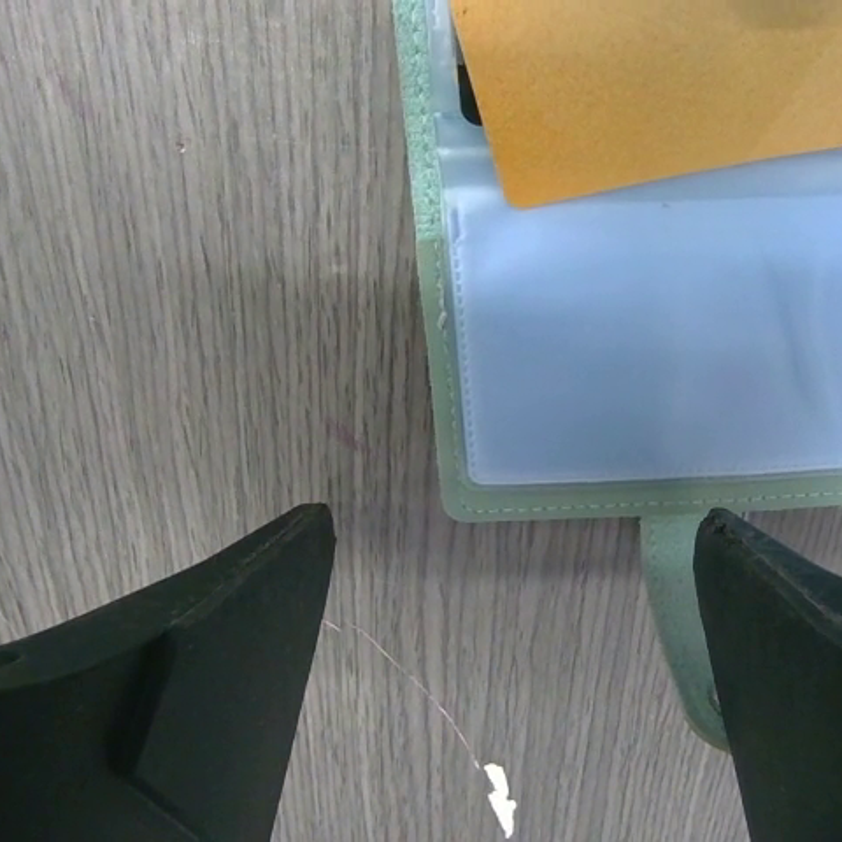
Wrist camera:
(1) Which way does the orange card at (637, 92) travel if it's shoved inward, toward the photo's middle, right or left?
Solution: Left.
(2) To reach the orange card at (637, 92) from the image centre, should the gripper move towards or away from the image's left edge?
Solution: Away from.
